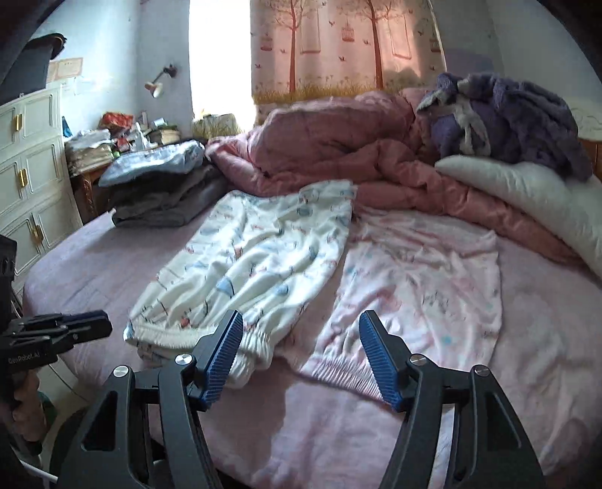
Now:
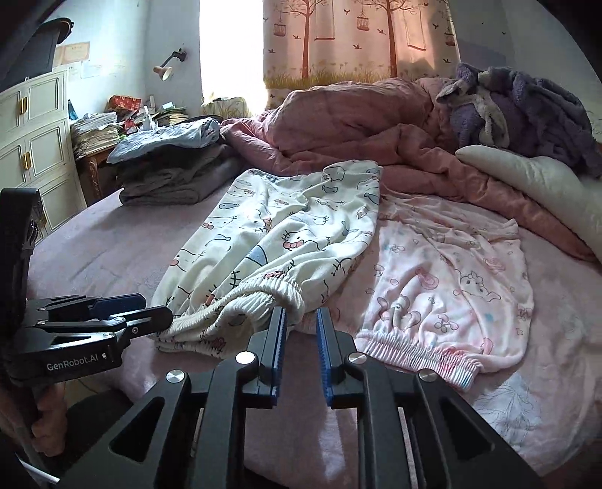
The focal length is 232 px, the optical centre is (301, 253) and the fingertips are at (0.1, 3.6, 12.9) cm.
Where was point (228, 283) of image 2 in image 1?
[201, 312]
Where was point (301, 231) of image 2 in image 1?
[266, 261]
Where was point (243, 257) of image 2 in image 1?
[213, 287]
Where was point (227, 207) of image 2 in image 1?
[207, 232]
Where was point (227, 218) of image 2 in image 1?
[207, 244]
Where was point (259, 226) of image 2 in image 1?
[230, 255]
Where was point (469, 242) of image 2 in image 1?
[438, 261]
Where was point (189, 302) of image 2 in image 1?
[166, 317]
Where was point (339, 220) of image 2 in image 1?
[307, 246]
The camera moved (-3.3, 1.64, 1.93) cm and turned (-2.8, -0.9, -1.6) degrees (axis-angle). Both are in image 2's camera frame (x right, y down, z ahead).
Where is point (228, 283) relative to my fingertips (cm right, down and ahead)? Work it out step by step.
Match in image 1: (201, 312)
Lens distortion: too large to triangulate
Depth ≈ 17.0 cm
Right of the camera ≈ -5.6 cm
Down from the camera ≈ 2.3 cm
From the fingertips = (right, down, depth) - fingertips = (-5.6, 2.3, 17.0) - (0.1, 3.6, 12.9) = (-5.7, -1.3, 4.1) cm
Would the fingertips close on that exact spot? no
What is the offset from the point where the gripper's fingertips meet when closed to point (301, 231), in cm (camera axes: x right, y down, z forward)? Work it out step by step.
Match in image 1: (266, 261)
Lens distortion: small
With the camera's turn undone = (266, 261) rotated by (2.8, 0.9, 1.6) degrees = (270, 249)
Parallax in x = 270 - 301 = -31 px
Pixels from centre = 270 - 301 = -31 px
Depth = (focal length · move right - pixels from centre · move ahead) / parallax = (232 · (-3.3) - (-31) · 1.93) / (-31) = (-765.6 - (-59.83)) / (-31) = -705.77 / (-31) = 22.8 cm
Right of the camera = (x - centre x) · depth / focal length = (301 - 301) · 22.8 / 232 = 0.0 cm
Down from the camera = (y - centre y) · depth / focal length = (231 - 253) · 22.8 / 232 = -2.2 cm
From the fingertips = (right, down, depth) - fingertips = (0.0, -2.2, 22.8) - (0.1, 3.6, 12.9) = (-0.1, -5.8, 9.9) cm
Would the fingertips close on that exact spot? no
